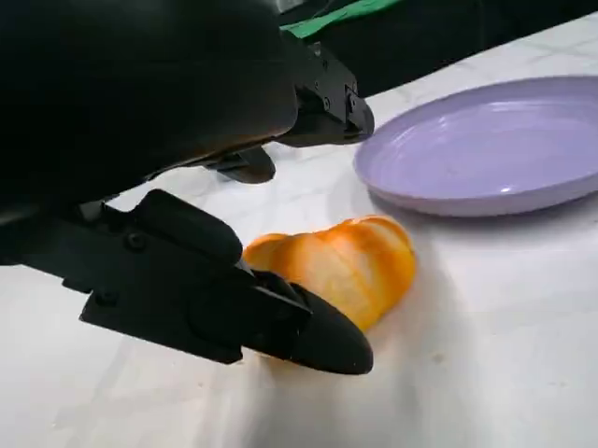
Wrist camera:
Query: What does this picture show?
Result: It shows a black robot gripper next to an orange and cream bread-like item on a white surface, with a purple plate nearby.
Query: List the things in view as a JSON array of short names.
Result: ["black robot gripper", "orange and cream bread-like item", "purple plate", "white table surface", "green material"]
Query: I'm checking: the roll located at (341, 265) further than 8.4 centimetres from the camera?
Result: Yes
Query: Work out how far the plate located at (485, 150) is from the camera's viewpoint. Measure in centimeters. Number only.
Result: 28.8
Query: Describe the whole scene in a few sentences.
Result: A black robotic gripper reaches in from the left over a white surface, with its fingers close to a rounded orange and cream item that looks like a bread roll. A light purple plate sits on the surface to the right. The background is dark, with a bit of green material near the top.
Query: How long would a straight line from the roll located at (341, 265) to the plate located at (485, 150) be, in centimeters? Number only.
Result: 19.2
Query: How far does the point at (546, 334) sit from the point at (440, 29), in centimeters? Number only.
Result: 77.9
